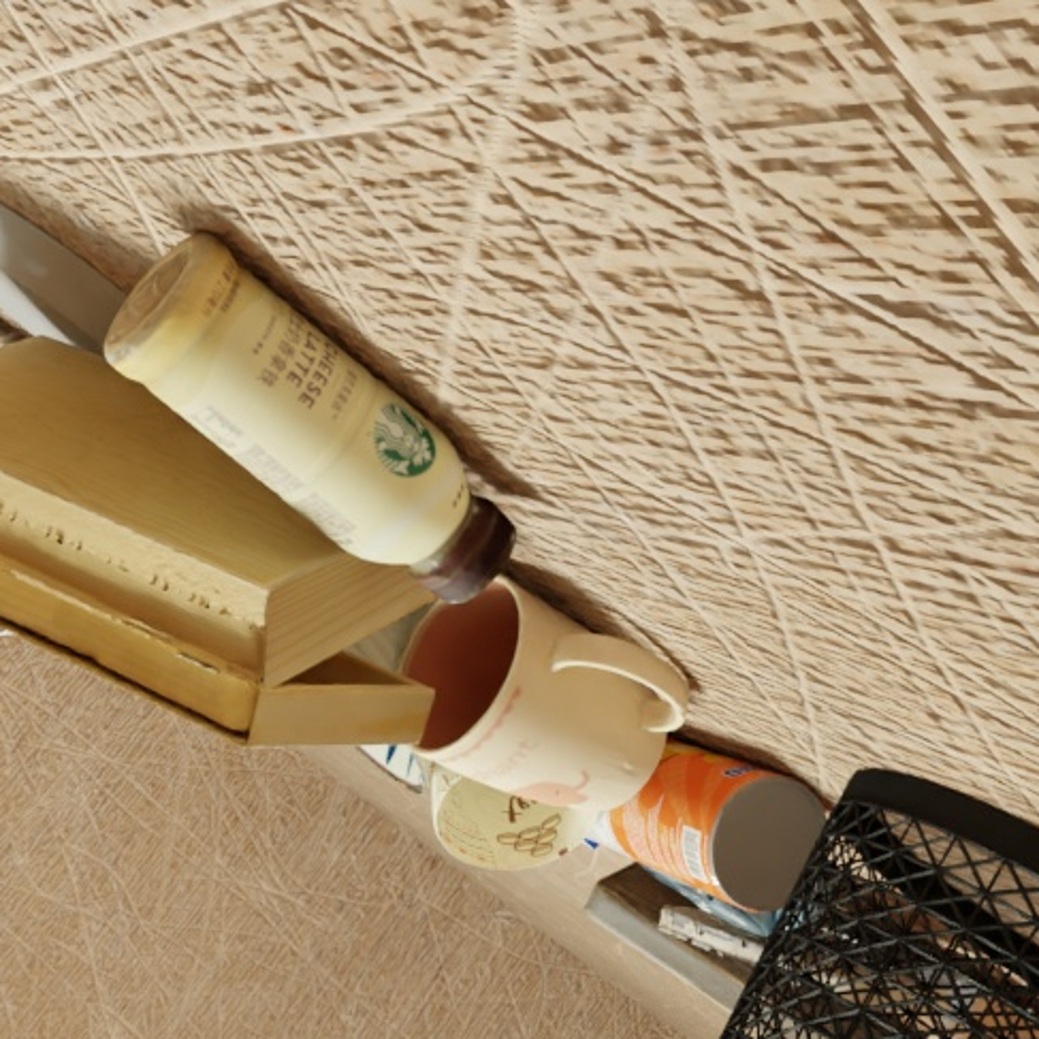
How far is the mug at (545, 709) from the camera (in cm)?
85.2
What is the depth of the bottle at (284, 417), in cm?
70.0
